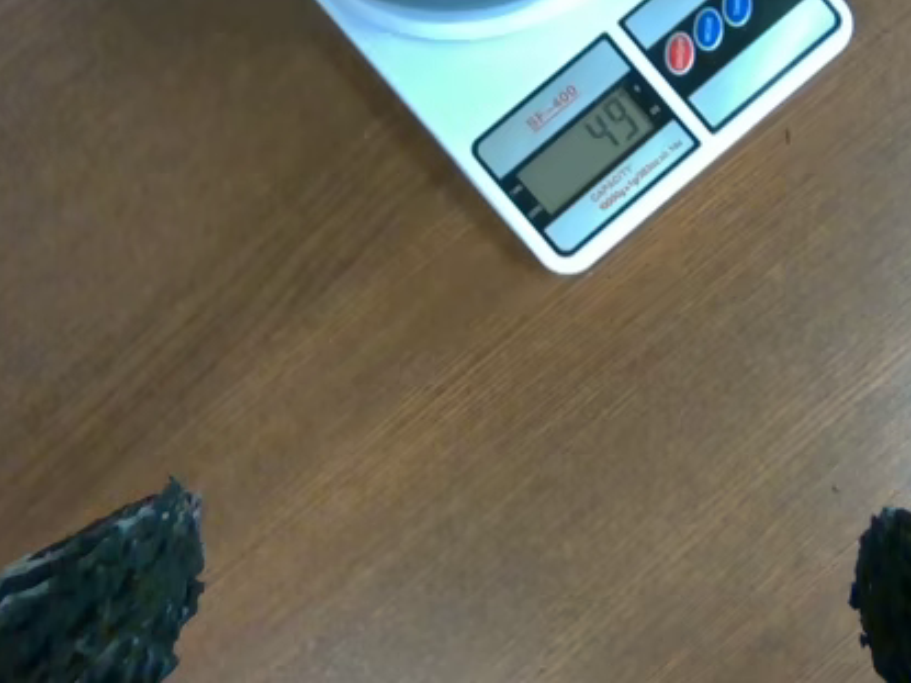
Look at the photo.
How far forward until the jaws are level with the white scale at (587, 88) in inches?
8.0 in

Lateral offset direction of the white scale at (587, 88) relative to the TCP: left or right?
right

